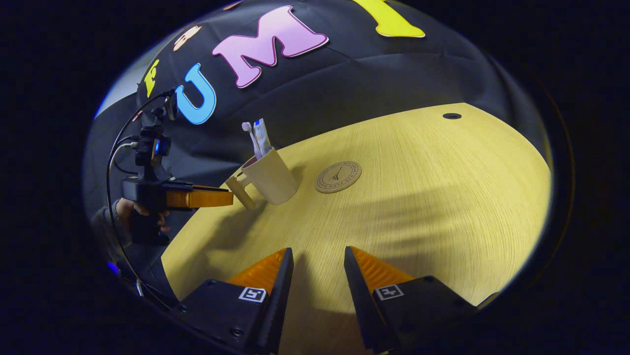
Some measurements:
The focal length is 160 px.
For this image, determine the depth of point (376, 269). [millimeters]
98 mm
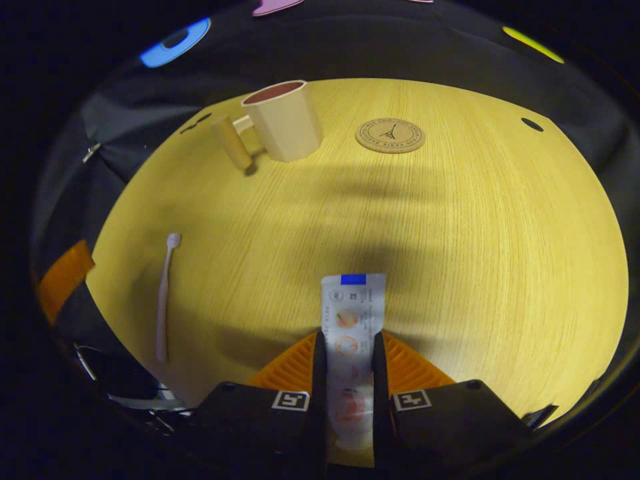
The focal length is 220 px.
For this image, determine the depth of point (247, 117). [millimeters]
203 mm
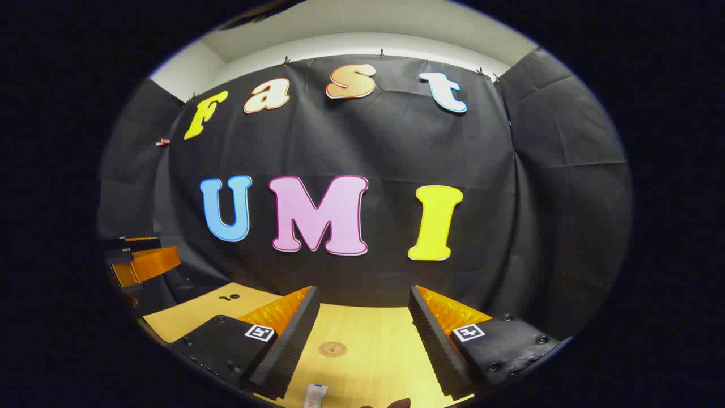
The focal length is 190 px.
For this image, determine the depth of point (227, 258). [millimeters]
657 mm
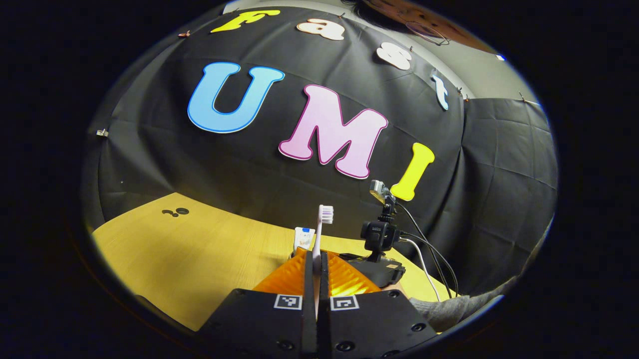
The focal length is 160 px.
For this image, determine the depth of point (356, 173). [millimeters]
594 mm
